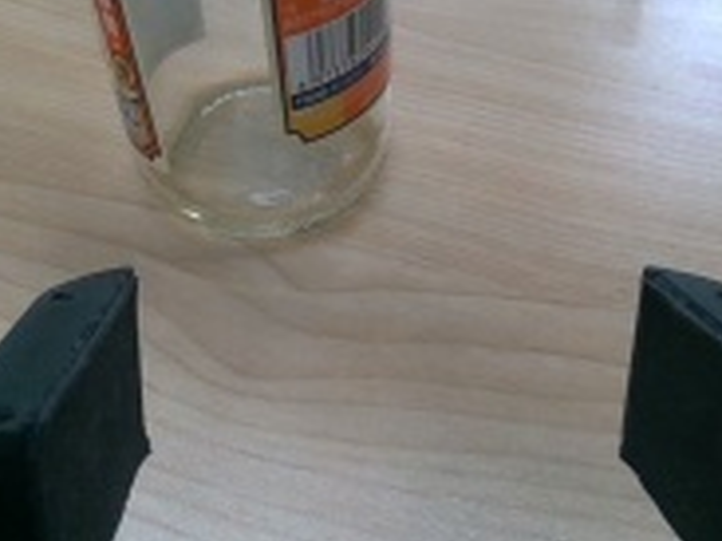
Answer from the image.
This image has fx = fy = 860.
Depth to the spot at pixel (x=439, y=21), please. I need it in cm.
I'd say 25.1 cm.
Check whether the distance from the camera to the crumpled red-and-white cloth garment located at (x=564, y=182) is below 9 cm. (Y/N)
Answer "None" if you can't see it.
None
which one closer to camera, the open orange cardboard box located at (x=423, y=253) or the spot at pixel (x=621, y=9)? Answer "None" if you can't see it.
None
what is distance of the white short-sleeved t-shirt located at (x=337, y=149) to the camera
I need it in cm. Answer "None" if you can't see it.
None
